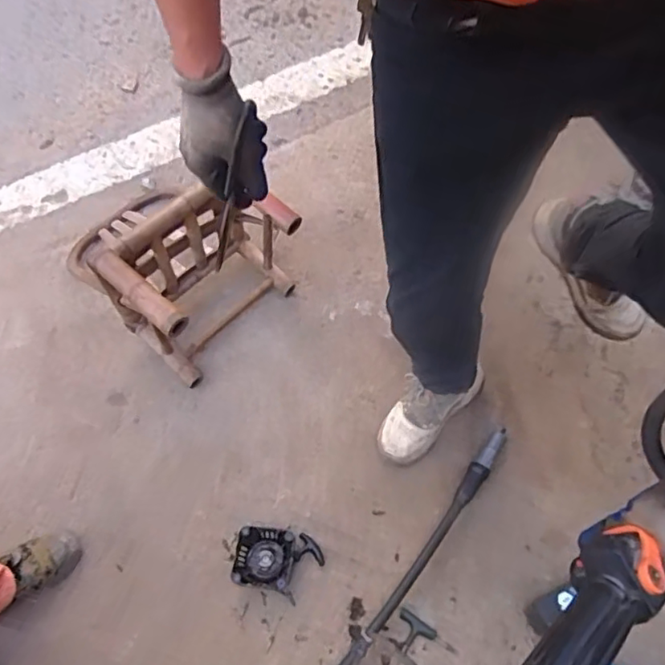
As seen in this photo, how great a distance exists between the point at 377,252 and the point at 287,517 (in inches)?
25.82

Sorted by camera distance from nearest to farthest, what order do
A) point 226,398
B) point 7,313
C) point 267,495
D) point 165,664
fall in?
point 165,664 < point 267,495 < point 226,398 < point 7,313

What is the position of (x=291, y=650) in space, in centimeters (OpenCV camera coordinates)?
(-7.3, 55.9, 97.3)

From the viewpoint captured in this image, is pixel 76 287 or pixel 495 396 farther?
pixel 76 287

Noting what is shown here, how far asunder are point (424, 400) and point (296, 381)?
0.299 meters

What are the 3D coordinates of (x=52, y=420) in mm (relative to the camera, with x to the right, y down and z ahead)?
(-610, 198, 1267)

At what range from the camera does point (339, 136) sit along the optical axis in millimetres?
1669

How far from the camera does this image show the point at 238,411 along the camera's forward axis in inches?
48.80

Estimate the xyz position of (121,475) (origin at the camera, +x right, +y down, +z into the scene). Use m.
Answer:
(-0.430, 0.298, 1.174)

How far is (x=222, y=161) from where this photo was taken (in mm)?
603

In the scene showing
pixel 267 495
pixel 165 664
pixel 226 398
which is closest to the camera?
pixel 165 664

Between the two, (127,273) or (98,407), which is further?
(98,407)

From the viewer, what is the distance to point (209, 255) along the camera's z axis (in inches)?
53.61

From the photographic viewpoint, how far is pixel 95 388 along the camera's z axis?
130.7cm

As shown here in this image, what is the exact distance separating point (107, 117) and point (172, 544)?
49.14 inches

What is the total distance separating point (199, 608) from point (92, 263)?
26.02 inches

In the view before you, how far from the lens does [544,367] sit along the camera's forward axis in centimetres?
126.0

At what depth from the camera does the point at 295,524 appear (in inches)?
42.92

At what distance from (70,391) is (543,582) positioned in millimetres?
1058

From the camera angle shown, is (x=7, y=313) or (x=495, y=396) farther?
(x=7, y=313)

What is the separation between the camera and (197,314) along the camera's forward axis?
4.496 ft

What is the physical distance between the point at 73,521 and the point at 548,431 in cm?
96.1

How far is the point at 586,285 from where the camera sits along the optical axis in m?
1.024
